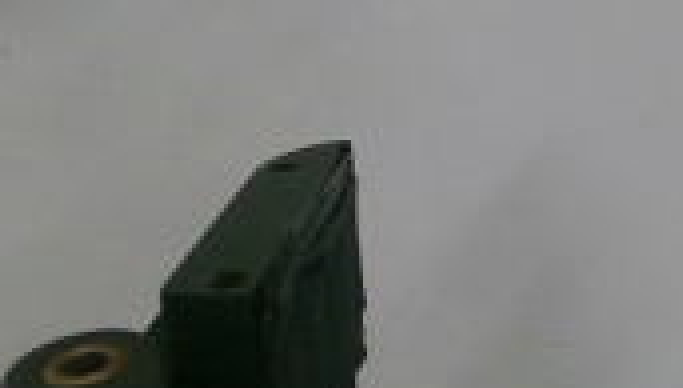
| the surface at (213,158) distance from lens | 18.1 cm. |
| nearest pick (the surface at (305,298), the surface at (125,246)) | The surface at (305,298). |
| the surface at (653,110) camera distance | 18.0 cm. |
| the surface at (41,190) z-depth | 18.0 cm. |
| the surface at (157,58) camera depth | 19.4 cm. |
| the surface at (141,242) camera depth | 17.3 cm. |
